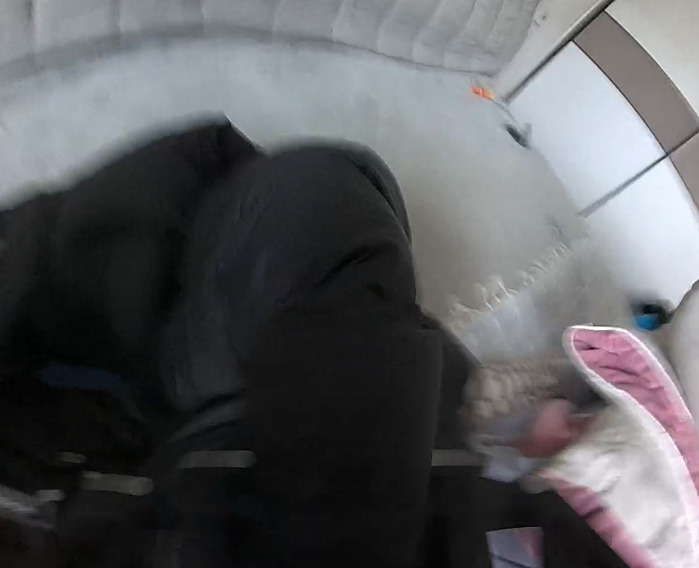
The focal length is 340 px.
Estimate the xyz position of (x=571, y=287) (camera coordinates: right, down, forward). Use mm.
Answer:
(463, 3, 612)

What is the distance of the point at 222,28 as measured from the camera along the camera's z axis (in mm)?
429

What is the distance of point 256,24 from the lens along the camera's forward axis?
18.63 inches

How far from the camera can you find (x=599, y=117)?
1224mm

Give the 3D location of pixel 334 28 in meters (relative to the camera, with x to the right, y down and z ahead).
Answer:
(-0.025, -0.531, 0.573)

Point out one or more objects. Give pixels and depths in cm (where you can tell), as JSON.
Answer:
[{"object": "jacket", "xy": [307, 332]}, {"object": "grey quilted bedspread", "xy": [224, 8], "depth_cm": 42.5}]

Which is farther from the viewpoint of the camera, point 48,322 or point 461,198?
point 461,198

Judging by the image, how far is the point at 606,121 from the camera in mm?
1207

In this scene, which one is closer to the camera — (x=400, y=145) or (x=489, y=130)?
(x=400, y=145)

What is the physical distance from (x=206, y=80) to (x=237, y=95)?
0.164ft

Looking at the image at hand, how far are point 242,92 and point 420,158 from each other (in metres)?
0.288

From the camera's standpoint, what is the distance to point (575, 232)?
2.500 ft

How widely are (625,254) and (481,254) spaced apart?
147.5 centimetres

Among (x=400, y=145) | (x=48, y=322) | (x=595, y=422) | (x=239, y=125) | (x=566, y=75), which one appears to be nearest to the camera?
(x=48, y=322)

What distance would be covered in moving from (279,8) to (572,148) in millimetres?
1566

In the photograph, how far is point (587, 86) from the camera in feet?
3.944

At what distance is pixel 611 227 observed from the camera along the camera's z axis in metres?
1.361

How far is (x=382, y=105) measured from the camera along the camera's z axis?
53.9 cm
